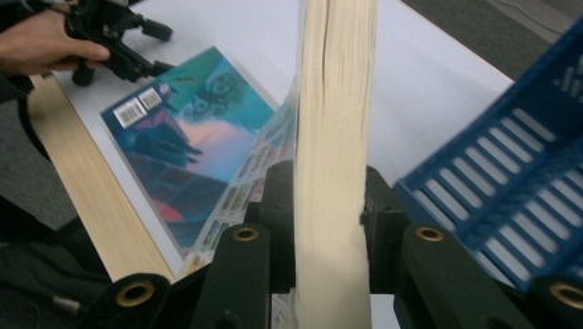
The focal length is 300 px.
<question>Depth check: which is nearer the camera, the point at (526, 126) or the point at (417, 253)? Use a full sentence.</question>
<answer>The point at (526, 126) and the point at (417, 253) differ in depth, and the closer of them is the point at (417, 253).</answer>
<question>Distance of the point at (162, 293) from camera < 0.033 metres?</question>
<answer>No.</answer>
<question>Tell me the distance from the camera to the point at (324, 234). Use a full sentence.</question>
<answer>The picture puts the point at (324, 234) at a depth of 0.079 metres.</answer>
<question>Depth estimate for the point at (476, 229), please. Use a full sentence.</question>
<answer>In this image, the depth of the point at (476, 229) is roughly 0.318 metres.</answer>
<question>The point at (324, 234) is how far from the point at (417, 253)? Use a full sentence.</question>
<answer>The straight-line distance between the point at (417, 253) and the point at (324, 234) is 0.023 metres.</answer>
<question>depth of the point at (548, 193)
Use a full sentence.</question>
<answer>From the look of it, the point at (548, 193) is 0.352 metres from the camera.</answer>
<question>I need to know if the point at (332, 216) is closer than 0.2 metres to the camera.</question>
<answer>Yes.</answer>
